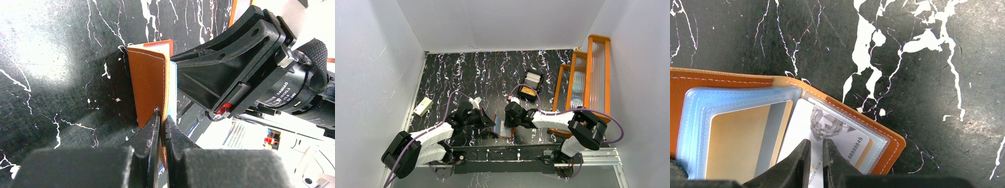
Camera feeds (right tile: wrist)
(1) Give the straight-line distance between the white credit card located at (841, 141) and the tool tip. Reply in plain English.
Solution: From the end effector fingertips to the white credit card located at (841, 141) it is 1.7 centimetres.
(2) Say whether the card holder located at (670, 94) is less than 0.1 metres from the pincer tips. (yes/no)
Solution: yes
